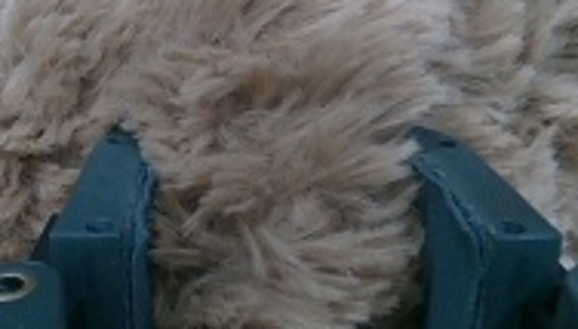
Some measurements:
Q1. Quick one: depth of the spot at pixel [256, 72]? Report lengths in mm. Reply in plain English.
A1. 91 mm, roughly.

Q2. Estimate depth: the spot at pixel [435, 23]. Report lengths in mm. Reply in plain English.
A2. I'd say 100 mm.

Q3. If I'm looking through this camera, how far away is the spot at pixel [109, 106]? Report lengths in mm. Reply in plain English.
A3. It's about 93 mm away.

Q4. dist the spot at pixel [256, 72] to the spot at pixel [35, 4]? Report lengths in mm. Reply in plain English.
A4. Estimated: 36 mm.

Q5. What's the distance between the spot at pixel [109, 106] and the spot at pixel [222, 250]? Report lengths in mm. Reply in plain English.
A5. It comes to 27 mm.

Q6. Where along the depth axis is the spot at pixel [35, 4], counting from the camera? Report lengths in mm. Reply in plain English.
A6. Around 97 mm.

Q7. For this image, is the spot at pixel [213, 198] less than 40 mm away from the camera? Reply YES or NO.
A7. NO

